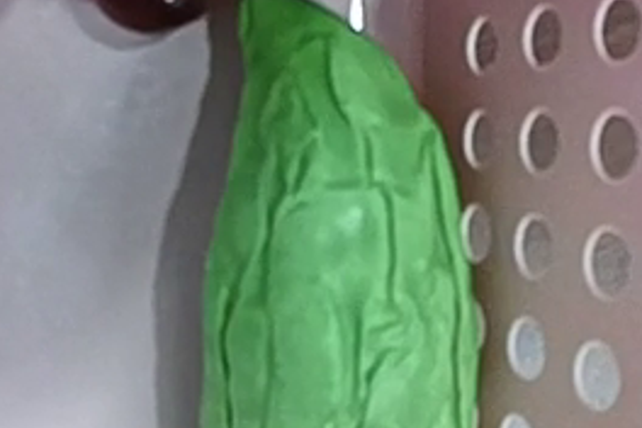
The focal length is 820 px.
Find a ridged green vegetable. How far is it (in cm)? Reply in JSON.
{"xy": [334, 383], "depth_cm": 10.4}
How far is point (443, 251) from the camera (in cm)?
11.1
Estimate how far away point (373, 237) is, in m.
0.106
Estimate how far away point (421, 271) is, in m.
0.108
